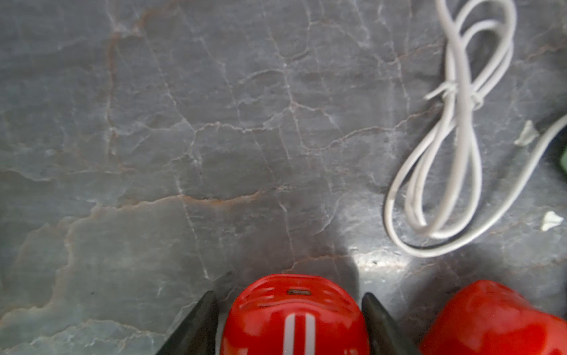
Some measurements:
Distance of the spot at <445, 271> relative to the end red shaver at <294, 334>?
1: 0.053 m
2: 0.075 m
2
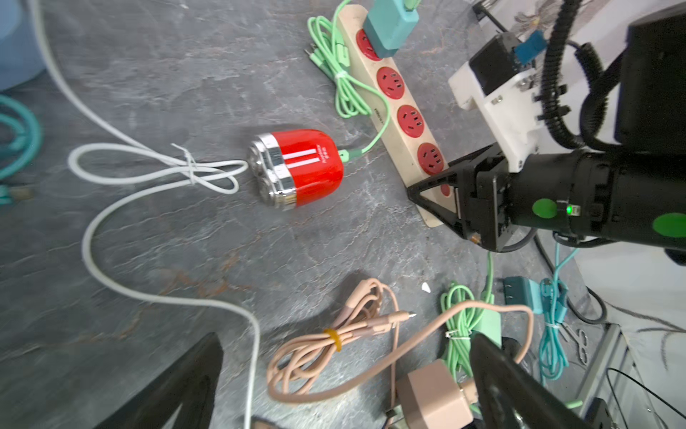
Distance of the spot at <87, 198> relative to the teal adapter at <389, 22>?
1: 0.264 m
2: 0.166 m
1
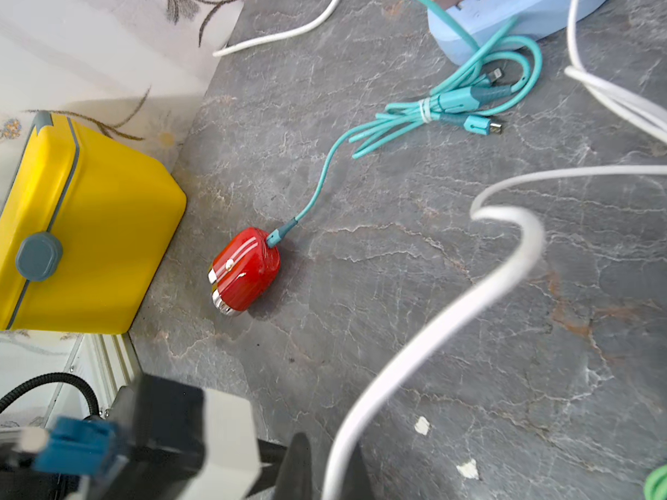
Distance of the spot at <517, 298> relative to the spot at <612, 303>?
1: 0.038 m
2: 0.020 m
1
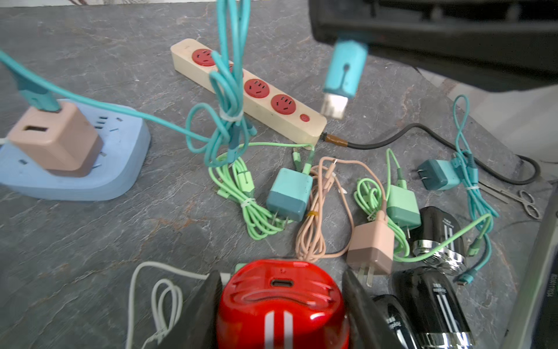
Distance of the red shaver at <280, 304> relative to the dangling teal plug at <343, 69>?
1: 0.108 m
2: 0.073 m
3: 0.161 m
2
